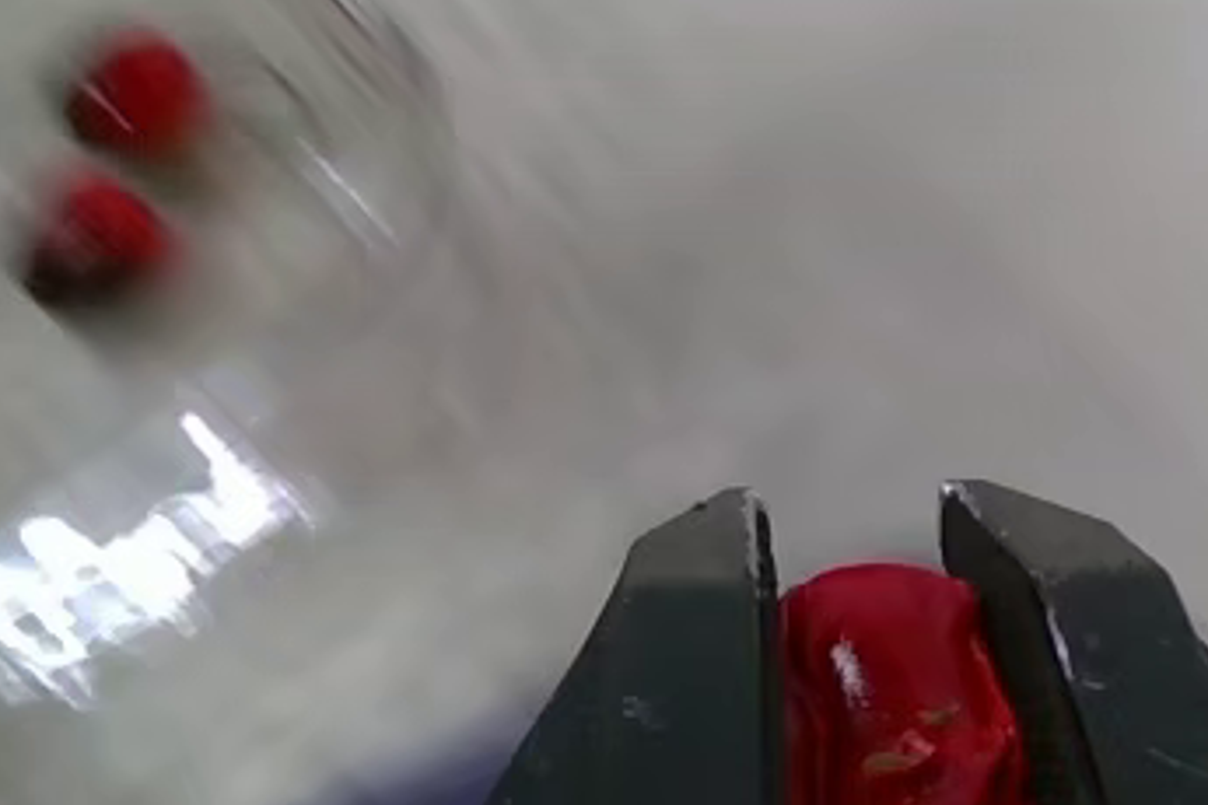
Tell me how wide the red cherry at (141, 99) is. Report lengths in m. 0.027
